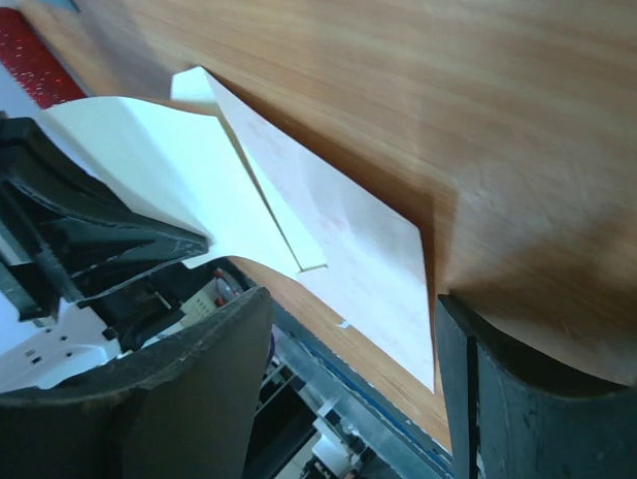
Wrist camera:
[request] side-to-side offset of the envelope @ (x=370, y=249) from fingertips
[reply] right: 0.6 cm
[request] Teleop check — nudging the hand 1.2 cm forward, would it still be short of the envelope @ (x=370, y=249)? (yes/no)
[reply] yes
